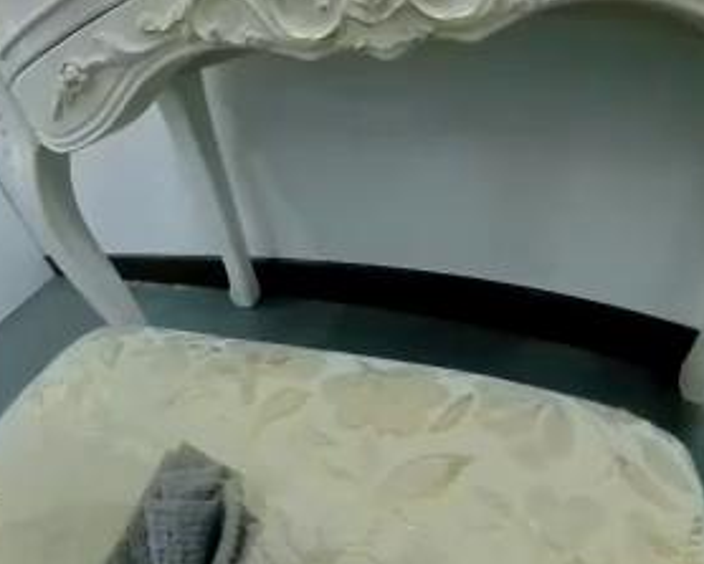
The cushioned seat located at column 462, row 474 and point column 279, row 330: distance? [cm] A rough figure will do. 77
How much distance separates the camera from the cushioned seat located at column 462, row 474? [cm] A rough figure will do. 11
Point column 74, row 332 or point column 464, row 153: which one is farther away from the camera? point column 74, row 332
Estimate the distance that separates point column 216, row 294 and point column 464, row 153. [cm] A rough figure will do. 67
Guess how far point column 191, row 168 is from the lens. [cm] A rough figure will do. 71
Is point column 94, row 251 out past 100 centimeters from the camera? No.
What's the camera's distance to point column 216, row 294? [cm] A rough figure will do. 99
